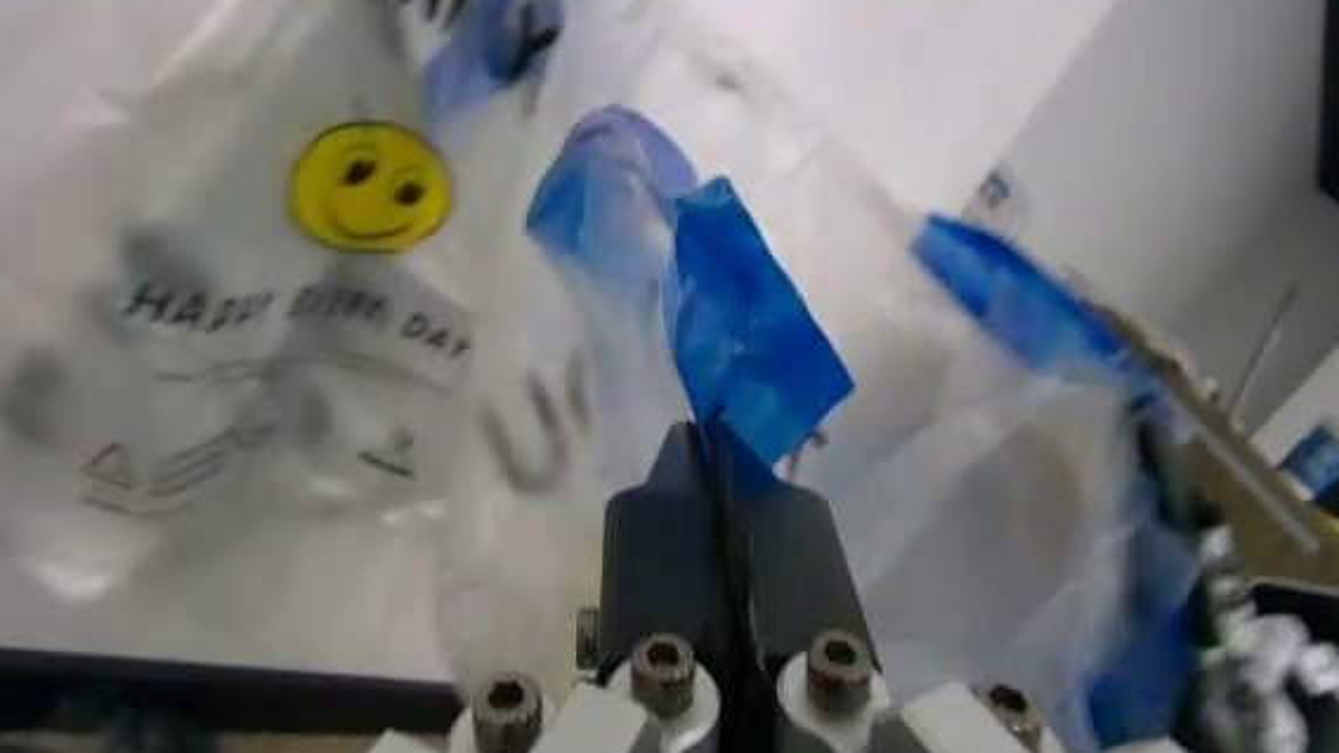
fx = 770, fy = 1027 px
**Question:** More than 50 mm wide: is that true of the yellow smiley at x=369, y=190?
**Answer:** Yes

